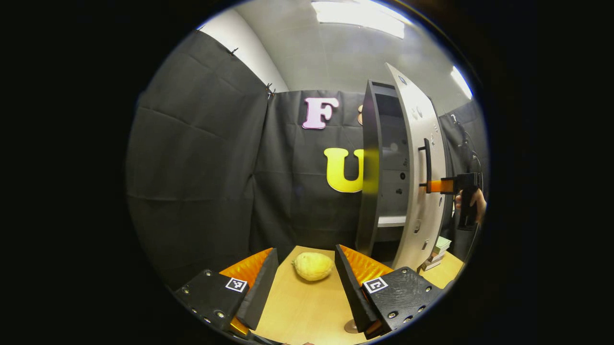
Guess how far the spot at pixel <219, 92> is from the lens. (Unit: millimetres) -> 761
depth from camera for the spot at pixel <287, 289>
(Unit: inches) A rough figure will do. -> 18
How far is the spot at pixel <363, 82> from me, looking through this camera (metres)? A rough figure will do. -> 2.08
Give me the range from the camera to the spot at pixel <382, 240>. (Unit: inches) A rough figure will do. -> 27
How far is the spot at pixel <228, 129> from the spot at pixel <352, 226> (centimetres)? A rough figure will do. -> 109
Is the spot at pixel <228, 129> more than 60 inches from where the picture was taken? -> no
